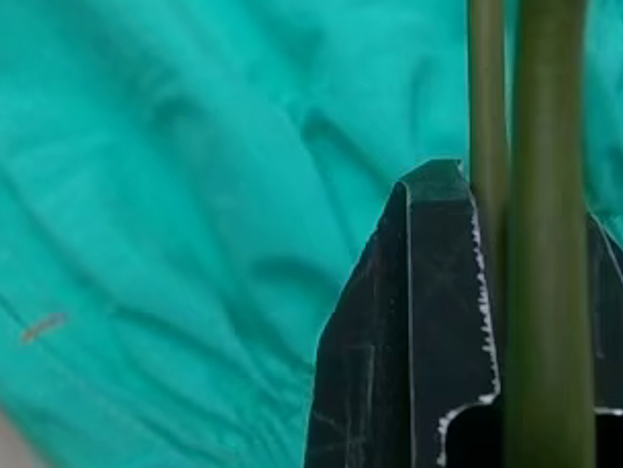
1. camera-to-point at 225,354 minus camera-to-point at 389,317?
Looks like 8.7 cm.
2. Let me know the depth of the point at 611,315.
That's 6.5 cm.
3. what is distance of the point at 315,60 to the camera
Maybe 17.0 cm.
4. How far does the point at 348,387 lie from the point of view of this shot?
6.5 cm from the camera.
